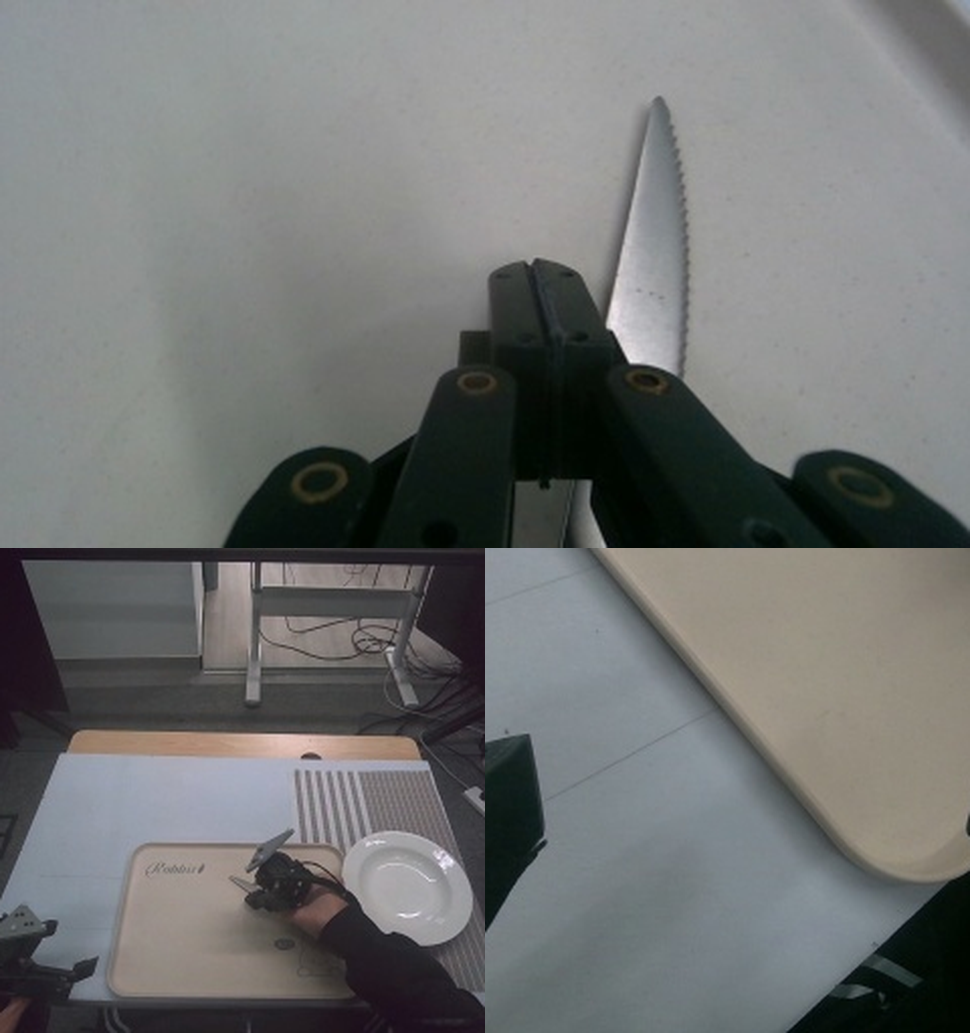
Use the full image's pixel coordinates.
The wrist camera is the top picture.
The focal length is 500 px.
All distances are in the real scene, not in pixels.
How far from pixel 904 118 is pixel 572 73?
7.6 centimetres

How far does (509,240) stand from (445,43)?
5.6cm

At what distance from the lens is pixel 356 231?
0.12 metres

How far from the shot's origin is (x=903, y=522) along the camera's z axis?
5.0cm

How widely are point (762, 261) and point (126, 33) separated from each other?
188 mm

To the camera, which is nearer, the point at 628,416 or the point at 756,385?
the point at 628,416

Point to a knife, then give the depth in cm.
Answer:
(655, 259), 11.0 cm

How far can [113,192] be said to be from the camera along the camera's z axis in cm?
13.5

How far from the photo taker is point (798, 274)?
10.6cm

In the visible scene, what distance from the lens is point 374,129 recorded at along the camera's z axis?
12.7cm

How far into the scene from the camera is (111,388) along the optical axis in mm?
120

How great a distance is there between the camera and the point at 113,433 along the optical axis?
117 millimetres

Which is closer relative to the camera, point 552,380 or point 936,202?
point 552,380

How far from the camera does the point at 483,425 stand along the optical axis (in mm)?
62

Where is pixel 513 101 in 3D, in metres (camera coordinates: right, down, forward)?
(0.007, -0.043, 0.123)

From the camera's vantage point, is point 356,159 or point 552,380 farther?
point 356,159

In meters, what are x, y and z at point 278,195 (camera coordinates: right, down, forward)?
(-0.053, -0.020, 0.127)
